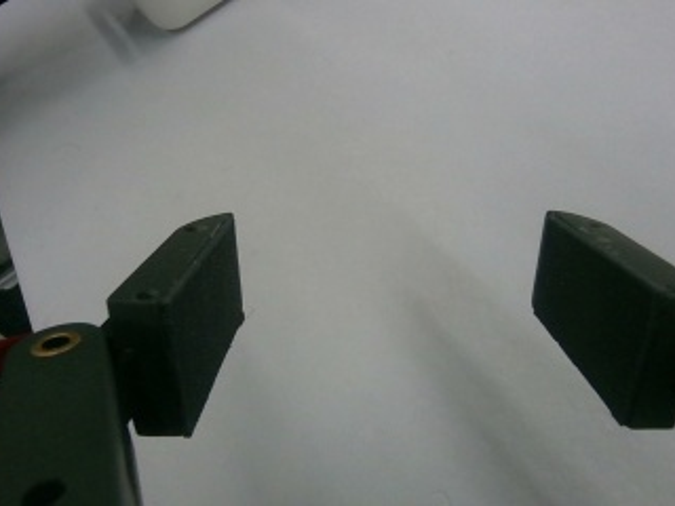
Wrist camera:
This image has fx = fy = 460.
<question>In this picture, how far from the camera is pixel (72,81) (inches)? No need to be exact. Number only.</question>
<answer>13</answer>
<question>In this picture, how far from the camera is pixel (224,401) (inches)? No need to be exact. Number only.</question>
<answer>7</answer>
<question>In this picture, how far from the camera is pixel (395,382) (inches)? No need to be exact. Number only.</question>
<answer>6</answer>
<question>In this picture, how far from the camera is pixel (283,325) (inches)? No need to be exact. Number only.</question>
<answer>7</answer>
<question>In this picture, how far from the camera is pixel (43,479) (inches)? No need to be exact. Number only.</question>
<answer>2</answer>
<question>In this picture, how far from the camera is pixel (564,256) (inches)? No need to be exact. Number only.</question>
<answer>4</answer>
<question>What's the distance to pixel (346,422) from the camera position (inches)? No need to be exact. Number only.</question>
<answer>6</answer>
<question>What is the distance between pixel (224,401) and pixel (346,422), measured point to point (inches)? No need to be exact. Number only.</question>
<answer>2</answer>
